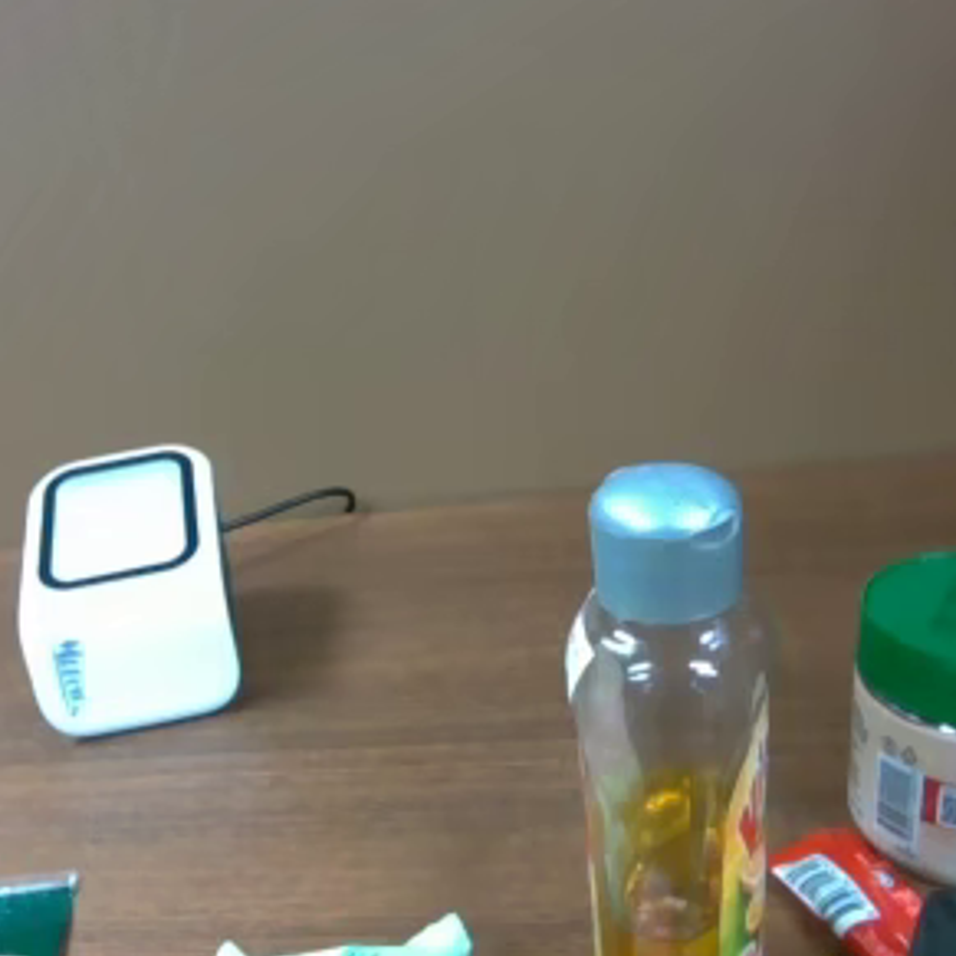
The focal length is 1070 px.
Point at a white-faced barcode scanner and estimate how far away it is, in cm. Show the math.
Location: (126, 606)
Edge pixels: (22, 608), (226, 574)
Size in the image = sqrt((226 - 22)^2 + (608 - 574)^2) = 207 px
Real size: about 8.7 cm
Distance = focal length * real size / size in the image = 1070 * 8.7 / 207 = 45.0 cm
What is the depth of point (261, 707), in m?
0.47
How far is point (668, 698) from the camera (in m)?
0.22
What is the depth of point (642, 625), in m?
0.22
